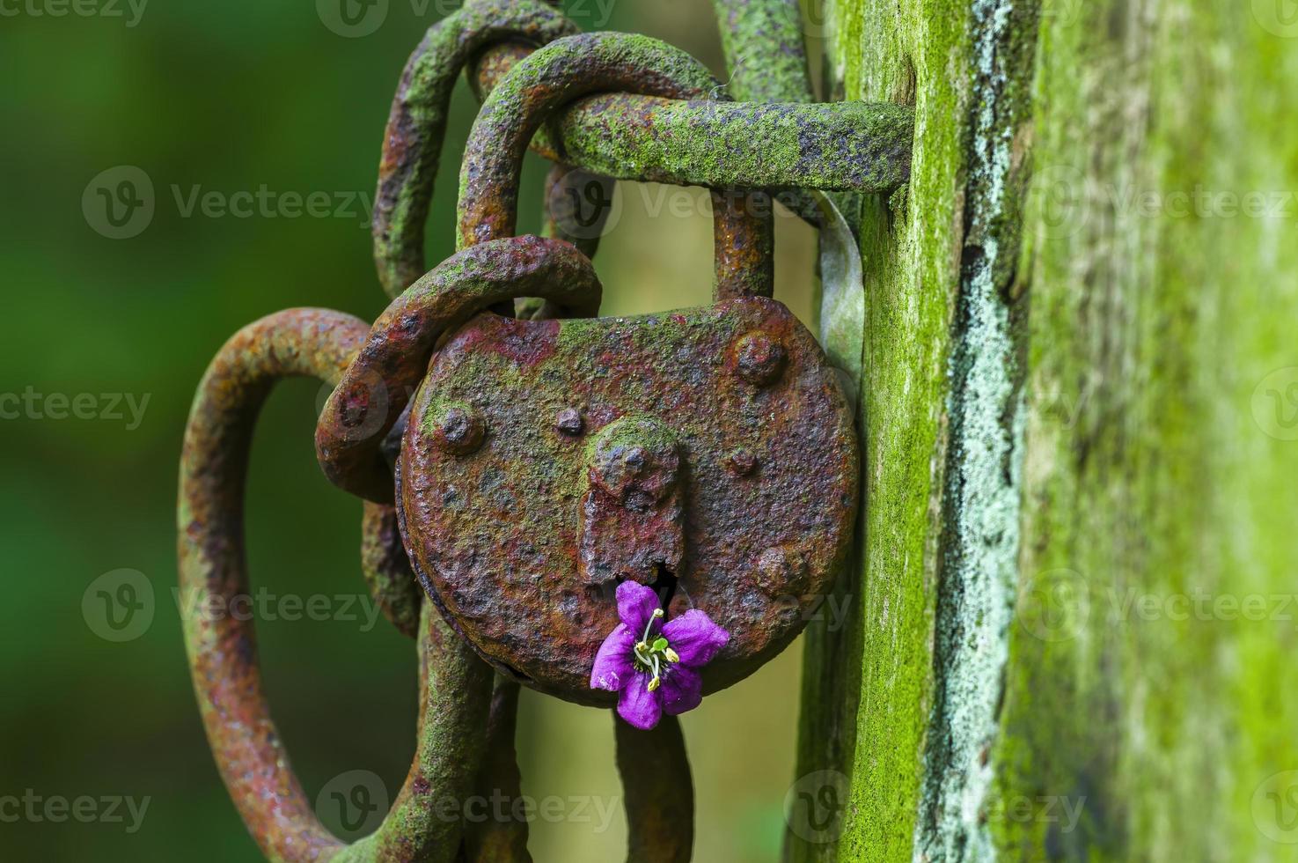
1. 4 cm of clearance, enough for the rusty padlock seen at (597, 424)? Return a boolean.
False
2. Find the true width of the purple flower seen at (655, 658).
Around 2.3 cm.
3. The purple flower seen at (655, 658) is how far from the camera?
Around 31.7 cm.
